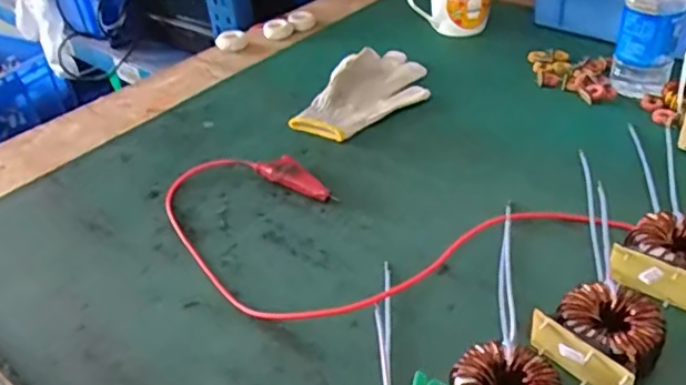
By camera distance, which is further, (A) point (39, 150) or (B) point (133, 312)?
(A) point (39, 150)

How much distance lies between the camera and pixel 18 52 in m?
1.664

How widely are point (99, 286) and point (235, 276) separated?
11.8cm

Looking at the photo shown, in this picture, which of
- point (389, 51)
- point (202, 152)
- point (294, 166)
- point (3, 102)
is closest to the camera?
point (294, 166)

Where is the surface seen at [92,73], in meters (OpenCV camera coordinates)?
(-0.632, -0.300, 1.617)

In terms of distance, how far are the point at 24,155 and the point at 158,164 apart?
0.157 meters

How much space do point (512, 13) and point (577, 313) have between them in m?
0.627

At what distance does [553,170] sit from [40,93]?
1437 mm

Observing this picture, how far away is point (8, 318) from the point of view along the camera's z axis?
1.748ft

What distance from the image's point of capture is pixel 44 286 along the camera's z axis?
1.826 feet

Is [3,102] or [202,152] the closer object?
[202,152]

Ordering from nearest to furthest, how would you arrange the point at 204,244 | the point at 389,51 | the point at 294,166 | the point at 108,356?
the point at 108,356 → the point at 204,244 → the point at 294,166 → the point at 389,51

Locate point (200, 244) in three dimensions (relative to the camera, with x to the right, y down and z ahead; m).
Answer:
(-0.131, 0.048, 0.588)

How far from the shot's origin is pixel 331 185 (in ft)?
2.118

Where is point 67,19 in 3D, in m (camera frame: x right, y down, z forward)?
(-0.632, -0.397, 1.468)

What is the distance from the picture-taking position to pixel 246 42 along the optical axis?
959 mm

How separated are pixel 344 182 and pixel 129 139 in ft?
0.929

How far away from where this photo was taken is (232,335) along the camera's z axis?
19.55 inches

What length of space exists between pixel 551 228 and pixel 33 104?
57.96 inches

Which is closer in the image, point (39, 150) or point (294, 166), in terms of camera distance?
point (294, 166)

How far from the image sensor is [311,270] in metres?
0.555

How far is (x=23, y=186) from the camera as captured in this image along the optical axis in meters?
0.693

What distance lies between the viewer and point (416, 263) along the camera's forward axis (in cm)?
55.8
